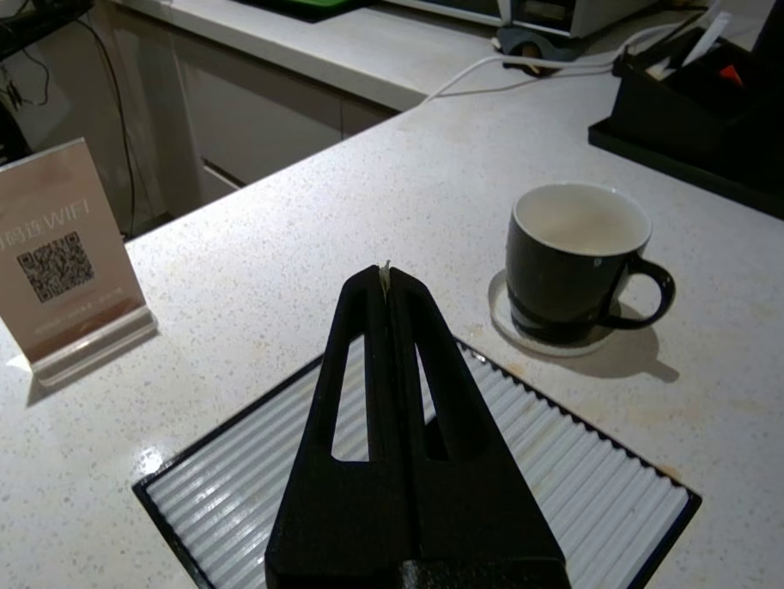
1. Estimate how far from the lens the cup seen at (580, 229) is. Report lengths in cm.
Close to 41.6 cm.
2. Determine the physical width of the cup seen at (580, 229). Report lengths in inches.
The cup seen at (580, 229): about 3.6 in.
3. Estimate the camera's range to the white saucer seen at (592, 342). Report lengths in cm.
The white saucer seen at (592, 342) sits about 42.7 cm away.
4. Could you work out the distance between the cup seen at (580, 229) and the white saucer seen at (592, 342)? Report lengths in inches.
Somewhere around 3.4 in.
